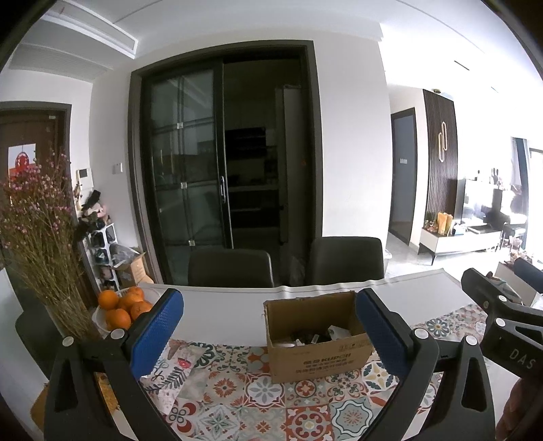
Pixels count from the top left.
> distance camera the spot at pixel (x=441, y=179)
2081 mm
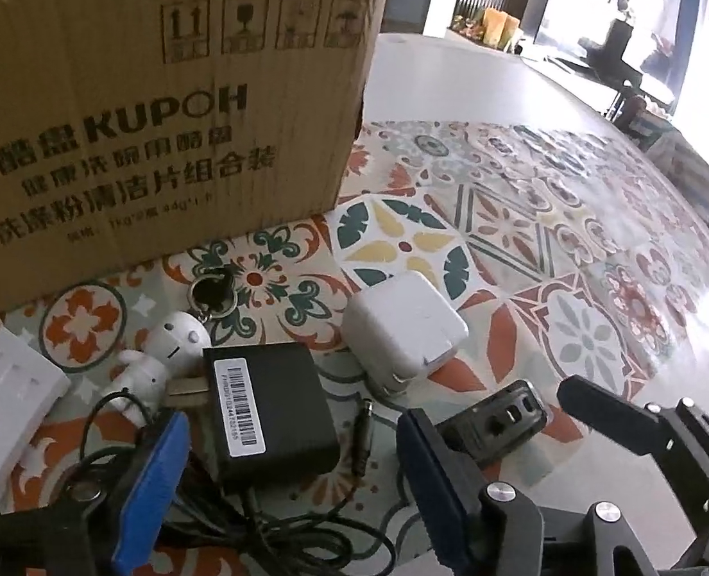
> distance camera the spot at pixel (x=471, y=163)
315 mm
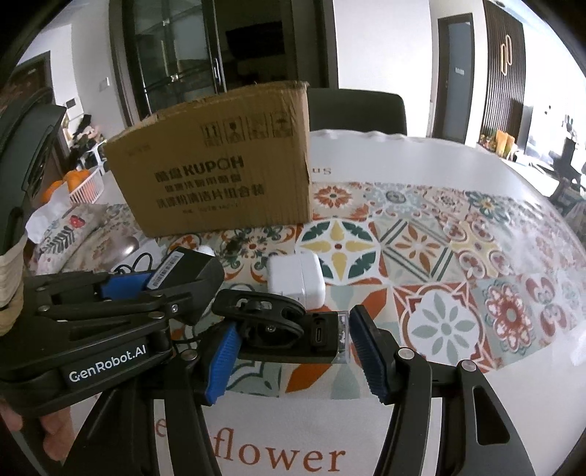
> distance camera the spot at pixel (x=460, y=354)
133 mm
